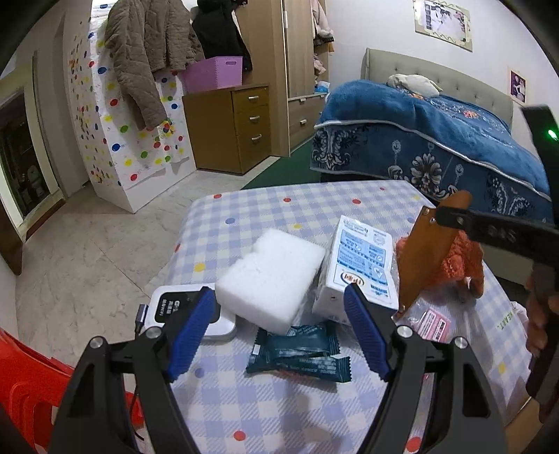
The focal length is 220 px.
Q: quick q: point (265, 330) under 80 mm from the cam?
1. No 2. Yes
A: 1
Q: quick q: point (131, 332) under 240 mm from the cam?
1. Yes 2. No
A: 2
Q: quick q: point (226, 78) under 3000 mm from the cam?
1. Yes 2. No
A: 1
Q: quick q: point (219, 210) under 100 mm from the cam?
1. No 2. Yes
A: 1
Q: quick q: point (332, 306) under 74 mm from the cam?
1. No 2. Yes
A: 1
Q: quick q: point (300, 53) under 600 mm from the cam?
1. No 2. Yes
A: 1
